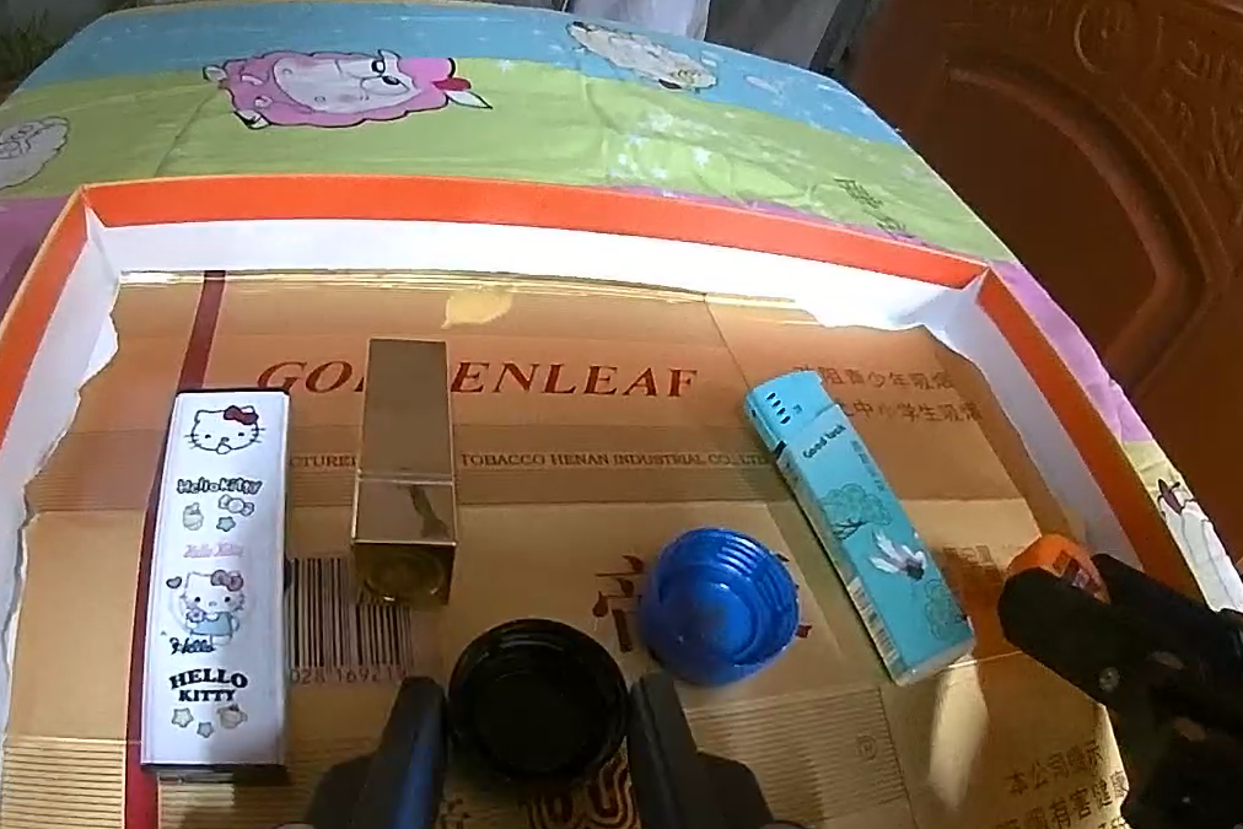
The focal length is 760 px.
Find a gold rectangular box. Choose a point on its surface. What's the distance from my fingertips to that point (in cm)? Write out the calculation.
Where the fingertips would meet: at (539, 699), depth ≈ 13.1 cm
Gold rectangular box: at (402, 506), depth ≈ 12.9 cm
Forward = object depth - fingertip depth = 12.9 - 13.1 = -0.2 cm
Right of the fingertips ≈ -2.4 cm
Down from the fingertips ≈ -3.4 cm
Straight-line distance = sqrt(forward^2 + right^2 + down^2) = sqrt((-0.2)^2 + (-2.4)^2 + (-3.4)^2) = 4.2 cm
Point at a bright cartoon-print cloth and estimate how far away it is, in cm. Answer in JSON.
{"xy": [784, 140], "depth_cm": 35.5}
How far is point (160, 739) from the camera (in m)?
0.104
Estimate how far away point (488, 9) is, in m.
0.406
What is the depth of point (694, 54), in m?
0.427
